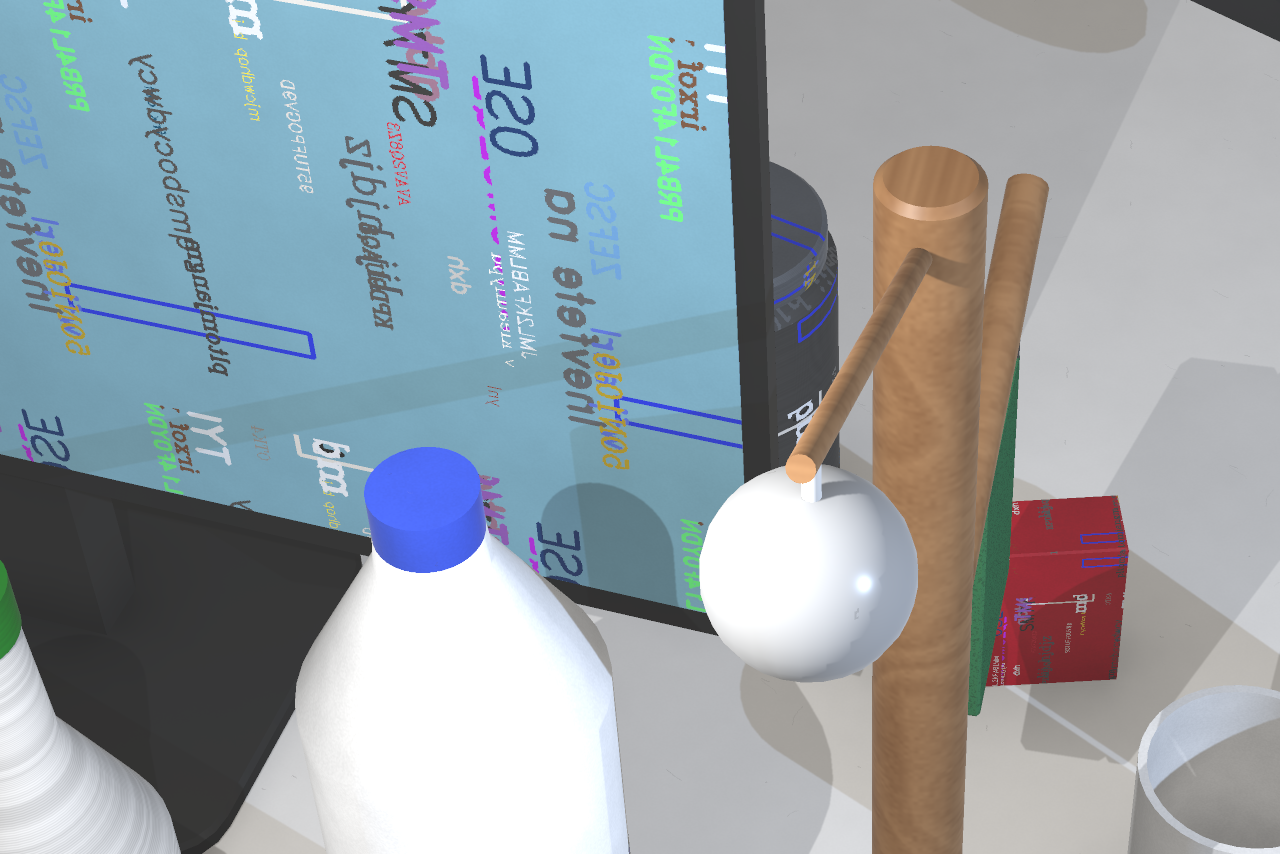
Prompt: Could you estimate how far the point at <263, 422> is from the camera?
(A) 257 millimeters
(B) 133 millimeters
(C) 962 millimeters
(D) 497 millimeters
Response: C

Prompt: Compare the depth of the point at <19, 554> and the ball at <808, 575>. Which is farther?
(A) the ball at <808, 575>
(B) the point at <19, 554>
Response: B

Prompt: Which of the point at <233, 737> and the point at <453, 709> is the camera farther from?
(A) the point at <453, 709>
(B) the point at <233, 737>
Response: B

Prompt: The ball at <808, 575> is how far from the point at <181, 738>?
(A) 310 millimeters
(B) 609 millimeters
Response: B

